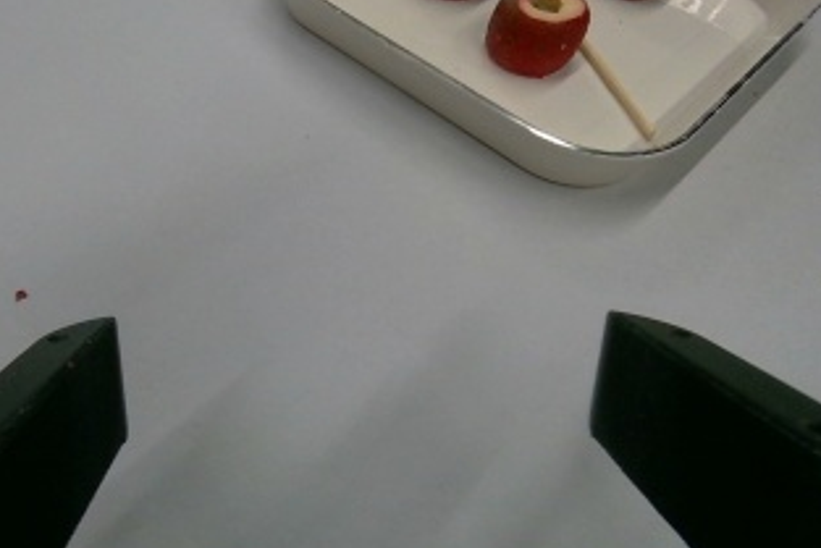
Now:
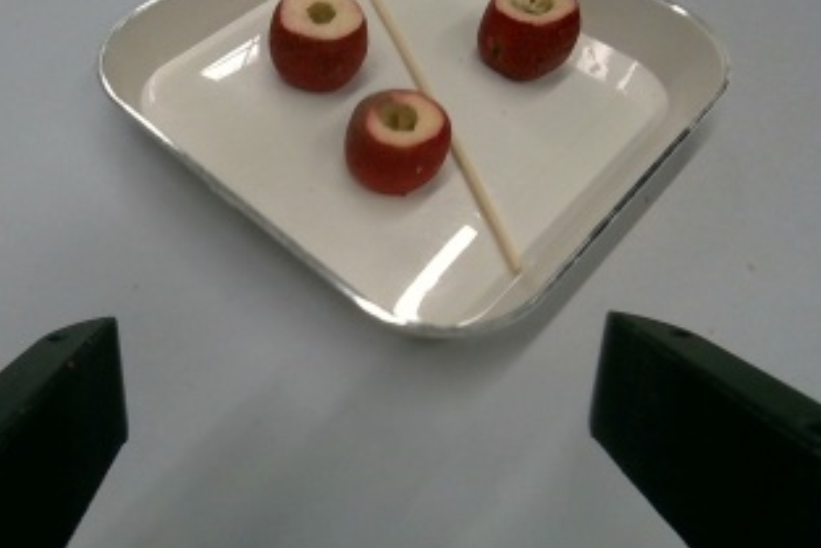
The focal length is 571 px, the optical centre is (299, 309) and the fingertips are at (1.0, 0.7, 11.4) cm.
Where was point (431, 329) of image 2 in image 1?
[585, 149]
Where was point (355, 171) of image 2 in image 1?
[497, 55]
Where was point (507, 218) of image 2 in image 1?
[636, 96]
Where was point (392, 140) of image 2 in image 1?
[541, 16]
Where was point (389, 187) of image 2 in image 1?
[530, 66]
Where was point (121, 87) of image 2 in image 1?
out of view
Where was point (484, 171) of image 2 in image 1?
[612, 61]
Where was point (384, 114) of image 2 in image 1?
out of view
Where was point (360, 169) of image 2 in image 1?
[507, 47]
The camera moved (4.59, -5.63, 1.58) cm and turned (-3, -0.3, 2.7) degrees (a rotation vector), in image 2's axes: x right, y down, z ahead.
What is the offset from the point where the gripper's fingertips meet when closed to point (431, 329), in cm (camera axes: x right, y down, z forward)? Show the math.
Match in image 1: (585, 149)
Lens distortion: small
With the camera's turn undone = (585, 149) rotated by (3, 0.3, -2.7) degrees = (585, 102)
Shift in y = 102 - 329 = -227 px
Pixels from centre = 102 - 309 = -207 px
Depth = (focal length * move down - pixels from centre * move ahead) / shift = (571 * (-5.63) - (-207) * 1.58) / (-227) = (-3214.73 - (-327.06)) / (-227) = -2887.67 / (-227) = 12.7 cm
Right of the camera = (x - centre x) * depth / focal length = (431 - 299) * 12.7 / 571 = 2.9 cm
Down from the camera = (y - centre y) * depth / focal length = (329 - 309) * 12.7 / 571 = 0.4 cm
From the fingertips = (right, down, depth) - fingertips = (2.9, 0.4, 12.7) - (1.0, 0.7, 11.4) = (1.9, -0.3, 1.3) cm
If I closed now, would that point be between the fingertips? maybe
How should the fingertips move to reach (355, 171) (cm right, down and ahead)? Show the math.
Match in image 1: (497, 55)
Lens distortion: small
With the camera's turn undone = (497, 55) rotated by (3, 0.3, -2.7) degrees = (492, 8)
Shift in y = 8 - 171 = -163 px
Pixels from centre = 8 - 309 = -301 px
Depth = (focal length * move down - pixels from centre * move ahead) / shift = (571 * (-5.63) - (-301) * 1.58) / (-163) = (-3214.73 - (-475.58)) / (-163) = -2739.15 / (-163) = 16.8 cm
Right of the camera = (x - centre x) * depth / focal length = (355 - 299) * 16.8 / 571 = 1.6 cm
Down from the camera = (y - centre y) * depth / focal length = (171 - 309) * 16.8 / 571 = -4.1 cm
From the fingertips = (right, down, depth) - fingertips = (1.6, -4.1, 16.8) - (1.0, 0.7, 11.4) = (0.6, -4.8, 5.4) cm
If I closed now, would that point be between the fingertips? no
